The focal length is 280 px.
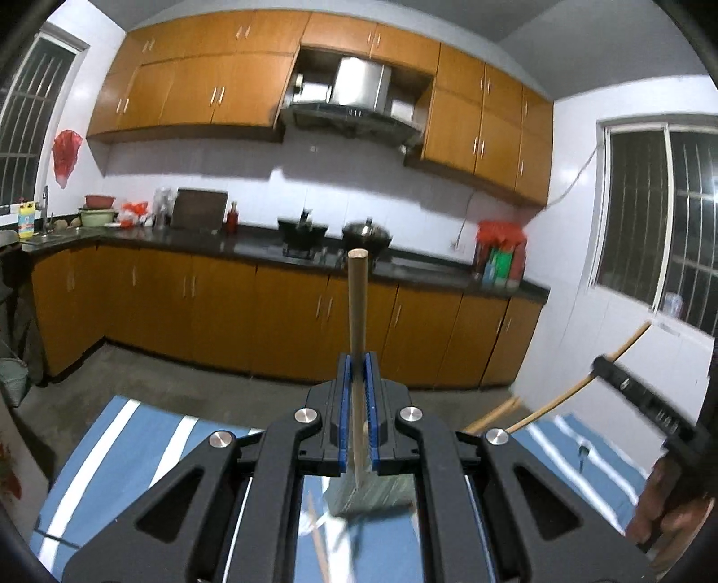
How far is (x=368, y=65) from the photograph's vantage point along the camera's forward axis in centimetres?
132.0

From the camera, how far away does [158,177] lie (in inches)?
61.19

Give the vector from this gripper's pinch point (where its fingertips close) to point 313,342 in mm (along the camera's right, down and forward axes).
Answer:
(-246, 247, 1354)

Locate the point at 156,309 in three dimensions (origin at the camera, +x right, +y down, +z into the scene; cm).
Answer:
(-115.2, 10.3, 128.1)

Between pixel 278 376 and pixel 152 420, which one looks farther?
pixel 278 376

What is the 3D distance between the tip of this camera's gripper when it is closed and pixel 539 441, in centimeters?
65.7

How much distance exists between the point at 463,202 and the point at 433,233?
36.5 cm

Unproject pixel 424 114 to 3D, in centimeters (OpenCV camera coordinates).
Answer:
(42.9, -114.6, 149.8)

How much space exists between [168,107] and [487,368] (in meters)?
2.76

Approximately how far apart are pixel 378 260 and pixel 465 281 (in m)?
0.58

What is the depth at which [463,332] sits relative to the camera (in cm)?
162.4

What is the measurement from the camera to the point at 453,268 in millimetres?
2070

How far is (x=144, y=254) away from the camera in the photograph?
1187mm

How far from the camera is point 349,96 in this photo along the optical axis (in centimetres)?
137.8

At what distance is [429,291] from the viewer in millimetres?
1509

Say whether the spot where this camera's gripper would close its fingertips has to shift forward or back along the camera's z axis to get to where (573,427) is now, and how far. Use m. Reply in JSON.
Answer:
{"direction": "forward", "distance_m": 0.402}

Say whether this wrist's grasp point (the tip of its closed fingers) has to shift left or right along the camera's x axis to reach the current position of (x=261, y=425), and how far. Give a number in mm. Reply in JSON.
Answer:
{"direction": "left", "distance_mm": 466}

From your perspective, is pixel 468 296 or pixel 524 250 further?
pixel 524 250

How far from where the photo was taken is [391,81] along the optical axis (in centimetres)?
154.3

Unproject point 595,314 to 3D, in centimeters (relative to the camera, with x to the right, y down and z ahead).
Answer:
(145.7, 14.3, 122.8)

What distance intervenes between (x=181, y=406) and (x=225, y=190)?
1.41 m

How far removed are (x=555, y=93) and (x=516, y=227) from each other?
1.29 meters

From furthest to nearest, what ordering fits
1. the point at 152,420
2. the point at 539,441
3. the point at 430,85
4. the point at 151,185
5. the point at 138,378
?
the point at 151,185, the point at 430,85, the point at 138,378, the point at 539,441, the point at 152,420

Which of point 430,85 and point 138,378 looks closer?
point 138,378

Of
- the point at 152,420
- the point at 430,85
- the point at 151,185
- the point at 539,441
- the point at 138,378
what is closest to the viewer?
the point at 152,420

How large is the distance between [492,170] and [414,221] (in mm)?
687

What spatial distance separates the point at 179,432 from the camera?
0.35 m
